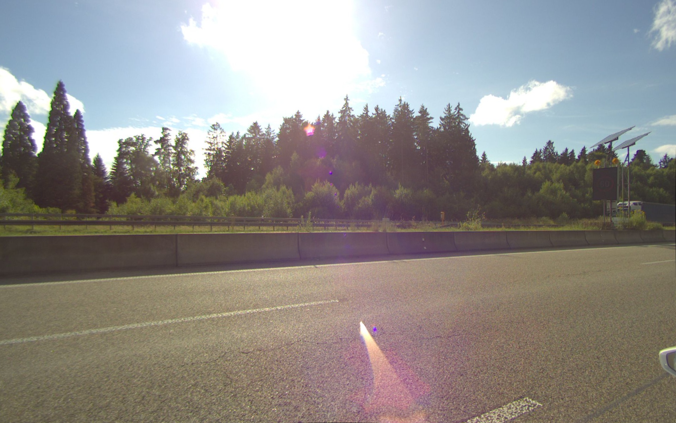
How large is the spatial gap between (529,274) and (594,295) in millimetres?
2077

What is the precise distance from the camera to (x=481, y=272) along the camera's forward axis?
884cm

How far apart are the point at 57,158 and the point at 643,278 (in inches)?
3815

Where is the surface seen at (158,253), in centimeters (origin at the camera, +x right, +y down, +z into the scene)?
(-470, 97, 894)

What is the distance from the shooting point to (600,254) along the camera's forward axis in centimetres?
1366

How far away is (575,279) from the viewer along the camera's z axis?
8034 mm

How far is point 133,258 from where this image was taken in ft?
28.2

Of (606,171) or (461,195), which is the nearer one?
(606,171)

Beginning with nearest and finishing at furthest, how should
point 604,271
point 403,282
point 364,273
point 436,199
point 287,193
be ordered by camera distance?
point 403,282, point 364,273, point 604,271, point 287,193, point 436,199

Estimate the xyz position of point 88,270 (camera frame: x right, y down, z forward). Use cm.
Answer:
(-576, 122, 790)

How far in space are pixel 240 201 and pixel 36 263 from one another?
133 ft

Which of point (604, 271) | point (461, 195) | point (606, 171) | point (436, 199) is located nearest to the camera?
point (604, 271)

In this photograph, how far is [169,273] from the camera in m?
7.97

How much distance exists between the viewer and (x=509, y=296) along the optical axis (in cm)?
643

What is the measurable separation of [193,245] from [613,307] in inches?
368

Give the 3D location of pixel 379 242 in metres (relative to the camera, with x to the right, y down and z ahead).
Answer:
(1.40, 0.98, 12.61)

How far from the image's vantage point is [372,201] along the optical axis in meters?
54.2

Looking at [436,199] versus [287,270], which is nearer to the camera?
[287,270]

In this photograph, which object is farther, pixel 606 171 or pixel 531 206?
pixel 531 206

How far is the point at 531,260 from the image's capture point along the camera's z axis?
1138cm

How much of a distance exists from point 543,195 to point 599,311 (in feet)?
276

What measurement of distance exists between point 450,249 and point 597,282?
6409mm

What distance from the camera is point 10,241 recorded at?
7.53 metres
